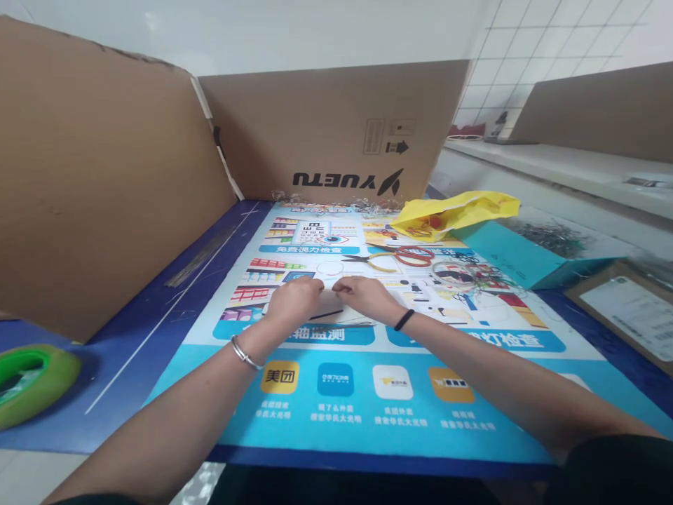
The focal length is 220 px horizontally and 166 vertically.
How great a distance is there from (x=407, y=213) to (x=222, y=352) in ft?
1.83

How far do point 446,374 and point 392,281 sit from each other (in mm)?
205

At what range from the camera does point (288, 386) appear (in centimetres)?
28.1

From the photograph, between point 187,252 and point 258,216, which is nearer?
point 187,252

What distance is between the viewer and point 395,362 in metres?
0.32

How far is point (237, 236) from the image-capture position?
0.61 metres

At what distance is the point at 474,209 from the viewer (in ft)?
1.73

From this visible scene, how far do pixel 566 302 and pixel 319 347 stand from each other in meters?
0.45

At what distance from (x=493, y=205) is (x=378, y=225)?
0.28 m

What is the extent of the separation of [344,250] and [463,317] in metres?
0.29

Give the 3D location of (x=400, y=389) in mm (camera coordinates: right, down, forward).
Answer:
(78, 227, 286)

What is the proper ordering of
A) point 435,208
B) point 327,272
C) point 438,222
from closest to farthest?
point 327,272 < point 435,208 < point 438,222

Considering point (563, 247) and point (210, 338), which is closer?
point (210, 338)

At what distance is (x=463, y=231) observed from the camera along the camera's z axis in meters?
0.60

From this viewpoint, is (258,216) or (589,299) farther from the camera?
(258,216)

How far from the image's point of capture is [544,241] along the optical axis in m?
0.48

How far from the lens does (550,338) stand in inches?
14.33

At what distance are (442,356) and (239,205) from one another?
833 millimetres

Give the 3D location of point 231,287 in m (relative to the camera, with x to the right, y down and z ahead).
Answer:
(-0.210, 0.091, 0.426)

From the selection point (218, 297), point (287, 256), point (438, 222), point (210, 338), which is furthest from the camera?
point (438, 222)

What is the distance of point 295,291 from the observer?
1.034ft

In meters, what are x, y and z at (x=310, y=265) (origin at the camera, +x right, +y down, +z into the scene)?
(-0.061, 0.039, 0.491)

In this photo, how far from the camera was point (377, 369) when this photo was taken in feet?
1.00
